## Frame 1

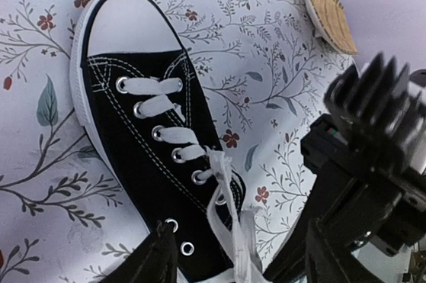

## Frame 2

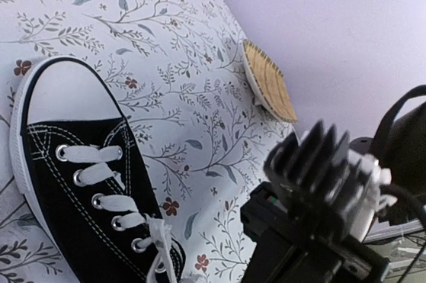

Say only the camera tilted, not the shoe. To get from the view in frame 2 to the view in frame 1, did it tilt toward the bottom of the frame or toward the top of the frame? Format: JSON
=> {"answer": "toward the bottom of the frame"}
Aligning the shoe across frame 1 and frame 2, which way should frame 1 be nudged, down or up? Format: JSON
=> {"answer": "down"}
